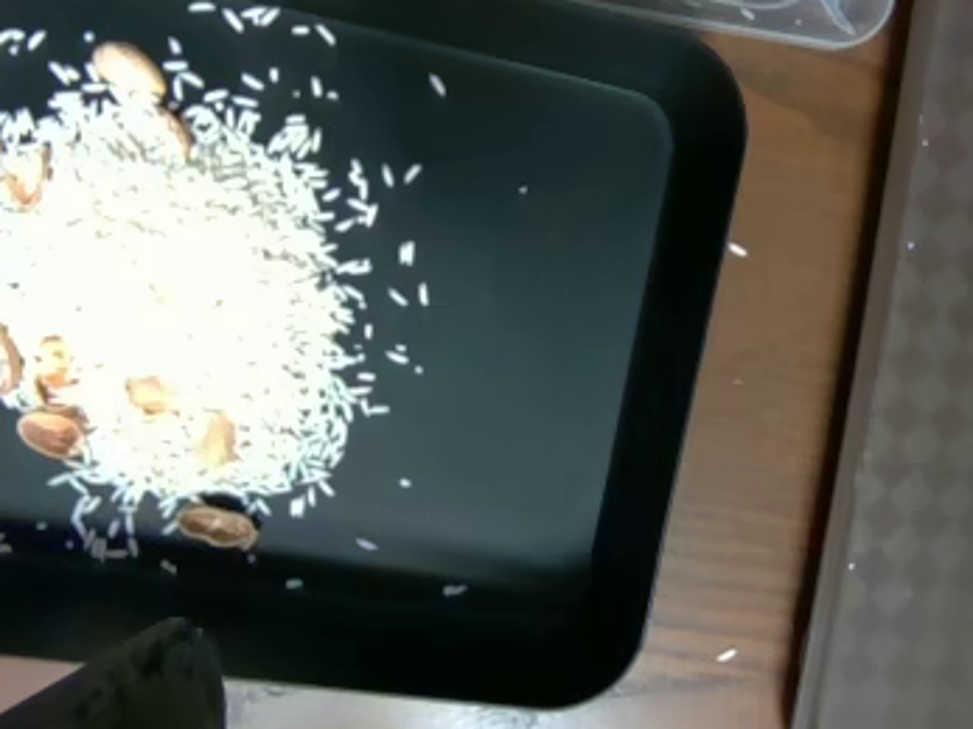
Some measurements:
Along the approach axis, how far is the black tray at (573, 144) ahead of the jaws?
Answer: Depth-wise, along the approach, the black tray at (573, 144) lies in front of the fingers by 7.9 in.
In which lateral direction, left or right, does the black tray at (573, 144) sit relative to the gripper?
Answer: Relative to the gripper, the black tray at (573, 144) is on the left.
